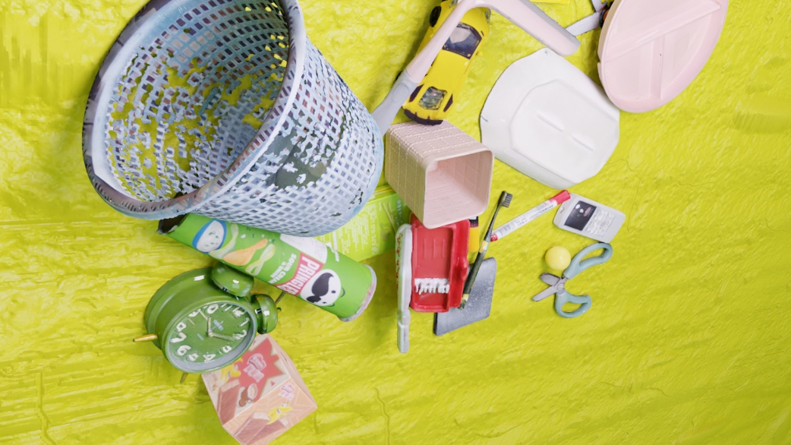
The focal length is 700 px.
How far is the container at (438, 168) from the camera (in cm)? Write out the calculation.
Edge pixels: (384, 174), (492, 174)
True size across the line of sight ≈ 12.7 cm
Apparent size = 492 − 384 = 108 px
Distance = focal length × true size ÷ apparent size = 700 × 12.7 ÷ 108 = 82.3 cm
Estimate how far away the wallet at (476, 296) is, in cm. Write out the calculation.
Edge pixels: (497, 264), (434, 334)
True size across the line of sight ≈ 14.0 cm
Apparent size = √((497 − 434)² + (334 − 264)²) = 94 px
Distance = focal length × true size ÷ apparent size = 700 × 14.0 ÷ 94 = 104.3 cm
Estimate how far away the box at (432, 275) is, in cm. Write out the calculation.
Edge pixels: (410, 216), (408, 350)
True size across the line of sight ≈ 17.1 cm
Apparent size = √((410 − 408)² + (350 − 216)²) = 134 px
Distance = focal length × true size ÷ apparent size = 700 × 17.1 ÷ 134 = 89.3 cm
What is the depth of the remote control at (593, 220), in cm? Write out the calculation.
Edge pixels: (559, 208), (619, 230)
True size across the line of sight ≈ 10.2 cm
Apparent size = √((619 − 559)² + (230 − 208)²) = 64 px
Distance = focal length × true size ÷ apparent size = 700 × 10.2 ÷ 64 = 111.6 cm
